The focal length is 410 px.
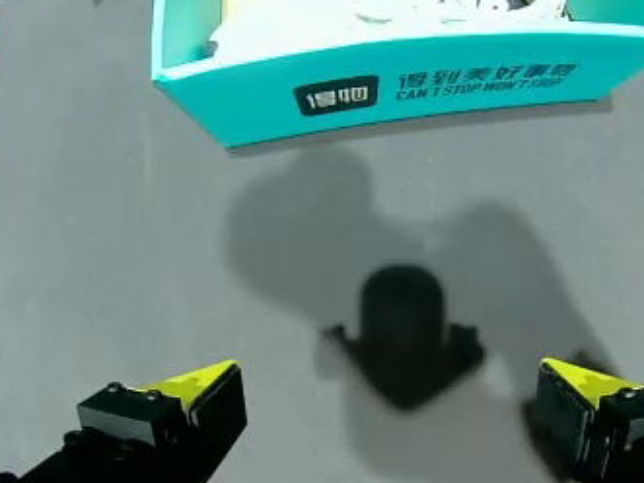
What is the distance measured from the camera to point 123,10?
1.239 ft

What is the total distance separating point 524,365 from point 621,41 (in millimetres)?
273

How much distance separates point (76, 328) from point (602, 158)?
1.771ft

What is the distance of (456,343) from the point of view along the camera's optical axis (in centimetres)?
32.3

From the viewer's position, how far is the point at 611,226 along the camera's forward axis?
0.31 metres

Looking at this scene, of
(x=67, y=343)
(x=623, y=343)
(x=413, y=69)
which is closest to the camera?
(x=413, y=69)

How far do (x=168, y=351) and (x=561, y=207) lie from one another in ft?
1.23

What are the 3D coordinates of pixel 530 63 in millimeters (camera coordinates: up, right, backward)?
(123, 139, -237)

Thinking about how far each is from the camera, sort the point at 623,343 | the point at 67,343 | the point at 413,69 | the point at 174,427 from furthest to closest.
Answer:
the point at 67,343 → the point at 623,343 → the point at 413,69 → the point at 174,427

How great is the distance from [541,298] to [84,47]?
1.781ft

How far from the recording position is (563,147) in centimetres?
32.4

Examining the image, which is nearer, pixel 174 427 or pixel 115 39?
pixel 174 427

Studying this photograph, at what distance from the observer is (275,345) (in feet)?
1.11

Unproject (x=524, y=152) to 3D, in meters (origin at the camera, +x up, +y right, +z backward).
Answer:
(0.078, 0.177, -0.327)

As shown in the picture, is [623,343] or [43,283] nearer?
[623,343]

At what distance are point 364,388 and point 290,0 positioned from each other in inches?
12.08

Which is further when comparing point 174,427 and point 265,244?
point 265,244

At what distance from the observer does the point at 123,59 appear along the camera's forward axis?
0.37 m

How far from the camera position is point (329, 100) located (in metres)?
0.28

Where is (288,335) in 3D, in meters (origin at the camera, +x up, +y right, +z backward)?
(-0.078, -0.029, -0.337)

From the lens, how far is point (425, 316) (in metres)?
0.33

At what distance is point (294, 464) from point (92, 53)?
466 mm

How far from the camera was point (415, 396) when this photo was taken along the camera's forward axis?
32.3 cm
